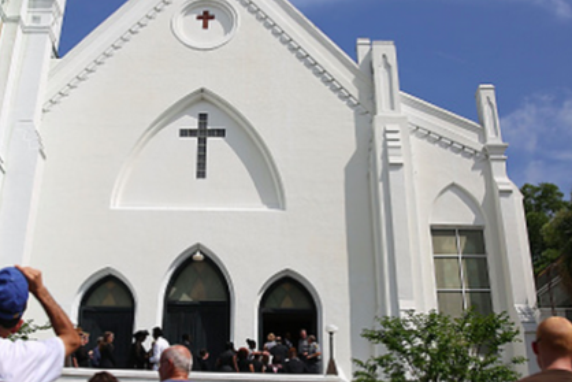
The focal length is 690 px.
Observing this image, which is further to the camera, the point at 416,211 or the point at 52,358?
the point at 416,211

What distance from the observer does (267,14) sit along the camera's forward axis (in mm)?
19734

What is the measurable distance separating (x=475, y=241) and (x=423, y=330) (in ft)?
19.7

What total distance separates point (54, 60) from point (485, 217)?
12.3 metres

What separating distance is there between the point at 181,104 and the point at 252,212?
382cm

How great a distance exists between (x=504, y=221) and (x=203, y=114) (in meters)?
8.19

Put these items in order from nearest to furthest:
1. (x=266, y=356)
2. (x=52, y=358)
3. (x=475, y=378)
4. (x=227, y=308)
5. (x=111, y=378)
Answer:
1. (x=52, y=358)
2. (x=111, y=378)
3. (x=475, y=378)
4. (x=266, y=356)
5. (x=227, y=308)

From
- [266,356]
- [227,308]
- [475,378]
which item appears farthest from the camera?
[227,308]

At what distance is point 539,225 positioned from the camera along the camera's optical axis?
34.1 meters

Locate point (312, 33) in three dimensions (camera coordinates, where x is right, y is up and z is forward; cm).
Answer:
(74, 445, 1967)

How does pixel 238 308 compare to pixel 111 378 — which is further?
pixel 238 308

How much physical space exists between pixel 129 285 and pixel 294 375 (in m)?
5.29

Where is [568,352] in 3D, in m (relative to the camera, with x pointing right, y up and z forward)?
(1.47, -0.84, 3.70)

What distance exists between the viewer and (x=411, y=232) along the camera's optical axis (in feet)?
54.6

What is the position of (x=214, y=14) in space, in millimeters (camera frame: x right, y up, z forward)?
(-2100, 5130, 19981)

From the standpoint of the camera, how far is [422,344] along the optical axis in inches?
478

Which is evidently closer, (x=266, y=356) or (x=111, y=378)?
(x=111, y=378)

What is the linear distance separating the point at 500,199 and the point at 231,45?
8.24m

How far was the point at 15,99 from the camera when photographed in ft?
57.8

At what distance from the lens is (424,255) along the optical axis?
17031mm

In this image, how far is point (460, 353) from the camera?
11513 millimetres

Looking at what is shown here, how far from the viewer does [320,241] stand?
1700cm

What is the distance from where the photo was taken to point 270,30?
771 inches
